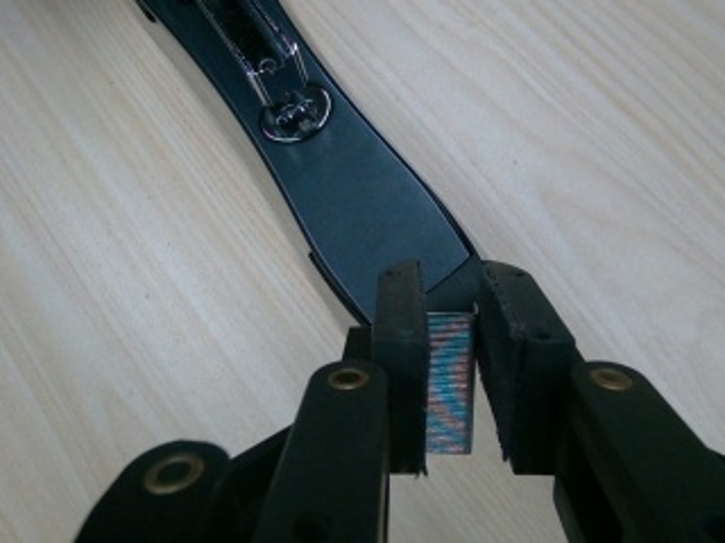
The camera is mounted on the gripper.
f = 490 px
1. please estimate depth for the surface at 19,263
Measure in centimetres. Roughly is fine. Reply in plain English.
Estimated at 20 centimetres.
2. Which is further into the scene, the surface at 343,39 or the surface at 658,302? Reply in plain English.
The surface at 343,39, by depth.
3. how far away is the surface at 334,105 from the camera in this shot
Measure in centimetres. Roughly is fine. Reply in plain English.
Maybe 19 centimetres.
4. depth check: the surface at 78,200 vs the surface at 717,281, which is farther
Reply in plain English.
The surface at 78,200, I'd say.
